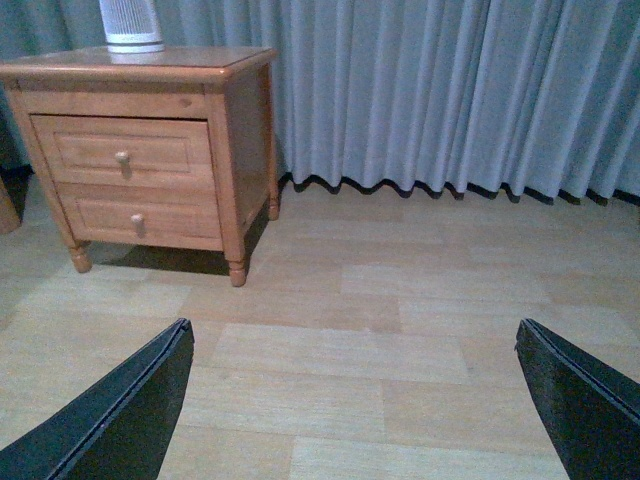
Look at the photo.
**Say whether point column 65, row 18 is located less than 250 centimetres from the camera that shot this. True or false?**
True.

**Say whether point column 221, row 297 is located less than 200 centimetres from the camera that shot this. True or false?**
True.

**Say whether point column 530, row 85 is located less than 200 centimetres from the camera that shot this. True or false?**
True.

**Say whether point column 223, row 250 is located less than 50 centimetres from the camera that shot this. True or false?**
False.

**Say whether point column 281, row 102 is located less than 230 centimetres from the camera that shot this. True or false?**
True.

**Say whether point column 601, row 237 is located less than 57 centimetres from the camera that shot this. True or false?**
False.

